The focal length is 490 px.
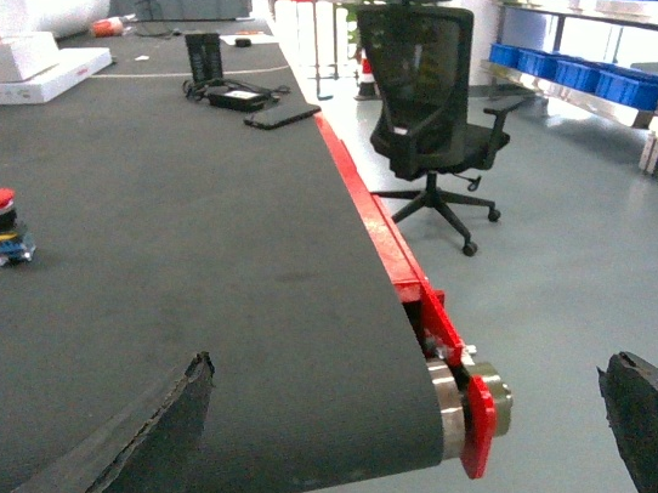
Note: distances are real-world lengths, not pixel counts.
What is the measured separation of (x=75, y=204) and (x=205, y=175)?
0.631 ft

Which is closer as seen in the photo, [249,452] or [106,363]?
[249,452]

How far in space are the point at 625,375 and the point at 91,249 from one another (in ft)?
2.000

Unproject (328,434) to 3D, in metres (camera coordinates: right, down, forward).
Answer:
(0.000, 0.146, 0.375)

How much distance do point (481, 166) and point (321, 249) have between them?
1.609 metres

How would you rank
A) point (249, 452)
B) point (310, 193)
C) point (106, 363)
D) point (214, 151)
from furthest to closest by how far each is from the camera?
1. point (214, 151)
2. point (310, 193)
3. point (106, 363)
4. point (249, 452)

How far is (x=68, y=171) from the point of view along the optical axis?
0.834 meters

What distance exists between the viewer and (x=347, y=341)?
44.2 cm

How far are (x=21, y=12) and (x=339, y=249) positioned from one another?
146.6 centimetres

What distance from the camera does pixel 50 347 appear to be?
0.447 meters

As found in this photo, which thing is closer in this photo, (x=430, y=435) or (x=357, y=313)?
(x=430, y=435)

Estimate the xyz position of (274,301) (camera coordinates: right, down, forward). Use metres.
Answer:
(-0.054, 0.057, 0.498)

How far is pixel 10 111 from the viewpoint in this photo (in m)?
1.163

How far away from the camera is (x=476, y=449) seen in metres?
0.402

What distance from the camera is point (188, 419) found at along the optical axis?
0.292ft

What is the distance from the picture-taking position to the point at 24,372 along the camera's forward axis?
1.388ft

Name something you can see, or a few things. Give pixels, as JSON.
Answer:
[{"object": "steel shelf", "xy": [567, 96]}]

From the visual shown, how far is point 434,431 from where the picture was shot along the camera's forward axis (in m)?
0.387
